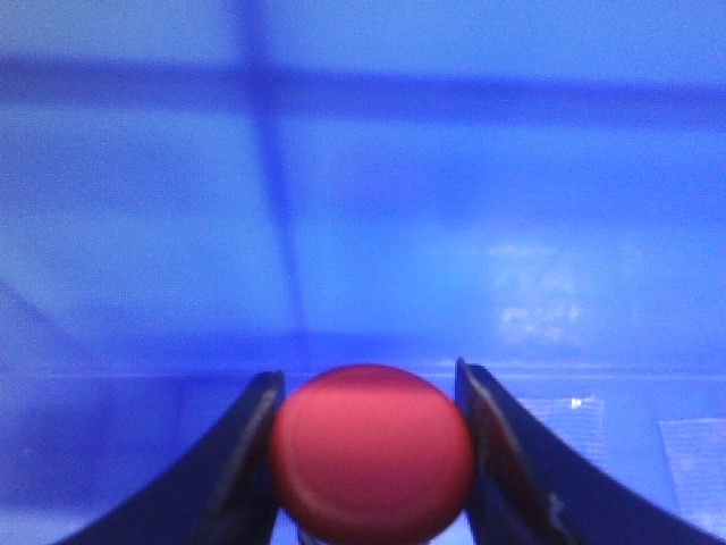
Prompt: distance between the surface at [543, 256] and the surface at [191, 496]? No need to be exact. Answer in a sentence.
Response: The actual distance between the surface at [543, 256] and the surface at [191, 496] is close to 8 centimeters.

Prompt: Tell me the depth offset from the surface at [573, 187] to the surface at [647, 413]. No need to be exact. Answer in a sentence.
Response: Depth-wise, the surface at [647, 413] exceeds the surface at [573, 187] by 8 centimeters.

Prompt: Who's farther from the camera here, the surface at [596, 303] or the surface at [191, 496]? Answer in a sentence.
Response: Between the surface at [596, 303] and the surface at [191, 496], the more distant from the lens is the surface at [596, 303].

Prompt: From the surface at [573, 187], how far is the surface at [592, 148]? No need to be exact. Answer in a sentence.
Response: The vector from the surface at [573, 187] to the surface at [592, 148] has a length of 1 centimeter.

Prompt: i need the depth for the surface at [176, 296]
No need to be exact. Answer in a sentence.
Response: The z-distance from the camera to the surface at [176, 296] is 13 centimeters.

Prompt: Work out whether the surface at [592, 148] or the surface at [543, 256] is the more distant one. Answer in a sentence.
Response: When the surface at [592, 148] and the surface at [543, 256] are compared by camera distance, the farther is the surface at [543, 256].

